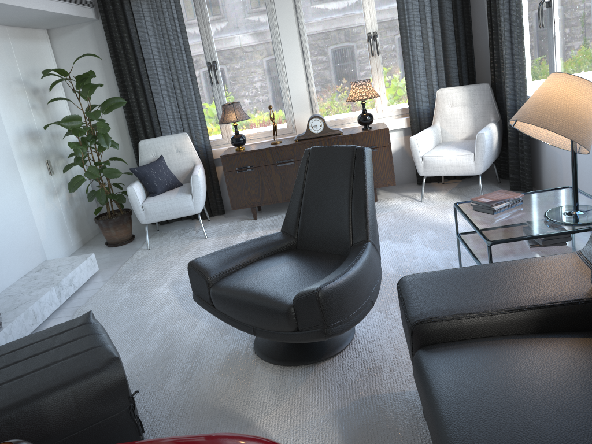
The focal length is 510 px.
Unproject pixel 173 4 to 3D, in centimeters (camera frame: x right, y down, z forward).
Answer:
(-103, -166, 432)

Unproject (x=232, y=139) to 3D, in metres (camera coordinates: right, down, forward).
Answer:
(-0.54, -0.52, 4.30)

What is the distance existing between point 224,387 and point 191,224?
8.78 feet

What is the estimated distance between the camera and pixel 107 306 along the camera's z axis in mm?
3136

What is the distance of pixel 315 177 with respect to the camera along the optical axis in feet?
8.26

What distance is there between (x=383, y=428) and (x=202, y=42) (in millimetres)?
3665

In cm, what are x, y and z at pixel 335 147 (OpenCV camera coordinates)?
(19, -26, 247)

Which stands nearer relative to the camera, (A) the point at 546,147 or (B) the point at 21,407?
(B) the point at 21,407

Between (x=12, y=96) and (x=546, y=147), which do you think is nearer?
(x=546, y=147)

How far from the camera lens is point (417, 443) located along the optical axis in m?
1.64

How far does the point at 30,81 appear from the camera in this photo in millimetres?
4171

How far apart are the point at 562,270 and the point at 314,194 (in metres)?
1.17

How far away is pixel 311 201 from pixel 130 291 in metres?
1.52

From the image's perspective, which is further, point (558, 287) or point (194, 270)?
point (194, 270)

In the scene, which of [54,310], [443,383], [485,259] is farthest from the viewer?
[54,310]

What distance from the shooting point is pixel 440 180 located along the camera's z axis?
4.55 m

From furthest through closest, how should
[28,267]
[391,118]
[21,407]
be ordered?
[391,118]
[28,267]
[21,407]

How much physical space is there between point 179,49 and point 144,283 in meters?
2.09

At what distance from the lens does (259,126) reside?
4.68 metres

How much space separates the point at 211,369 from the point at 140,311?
0.92 metres

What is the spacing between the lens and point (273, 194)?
4.31 metres

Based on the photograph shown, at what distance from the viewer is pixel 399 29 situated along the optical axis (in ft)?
13.9

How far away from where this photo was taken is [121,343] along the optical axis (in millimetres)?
2662
